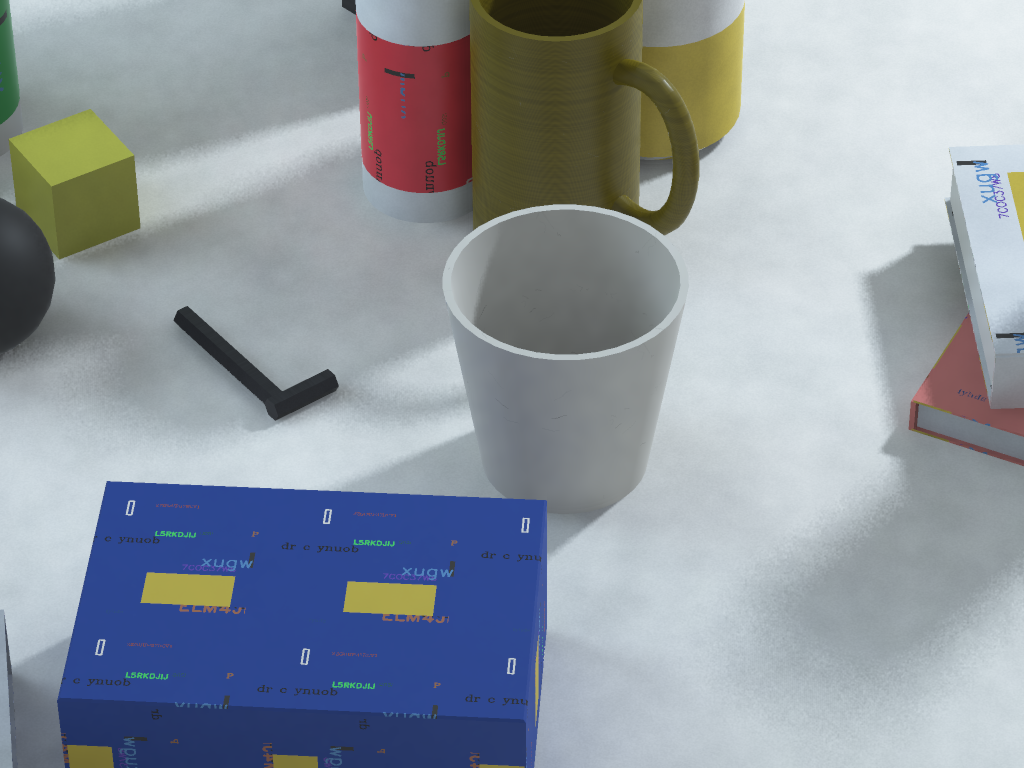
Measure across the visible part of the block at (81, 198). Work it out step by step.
True span ≈ 5.1 cm
Edges: (53, 122), (98, 244)
Apparent span = √((98 - 53)² + (244 - 122)²) = 130 px
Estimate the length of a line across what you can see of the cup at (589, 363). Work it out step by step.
True span ≈ 7.8 cm
Edges: (452, 331), (666, 381)
Apparent span = √((666 - 452)² + (381 - 331)²) = 220 px
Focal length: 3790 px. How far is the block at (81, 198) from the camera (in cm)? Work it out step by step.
Depth = focal length · true span / apparent span = 3790 · 5.1 / 130 = 148.7 cm
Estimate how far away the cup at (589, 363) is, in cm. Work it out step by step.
Depth = focal length · true span / apparent span = 3790 · 7.8 / 220 = 134.4 cm
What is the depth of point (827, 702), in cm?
129.4
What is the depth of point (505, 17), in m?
1.452
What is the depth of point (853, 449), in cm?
139.2
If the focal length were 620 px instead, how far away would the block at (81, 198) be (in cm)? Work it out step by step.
Depth = focal length · true span / apparent span = 620 · 5.1 / 130 = 24.3 cm
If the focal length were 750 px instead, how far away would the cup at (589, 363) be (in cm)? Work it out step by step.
Depth = focal length · true span / apparent span = 750 · 7.8 / 220 = 26.6 cm
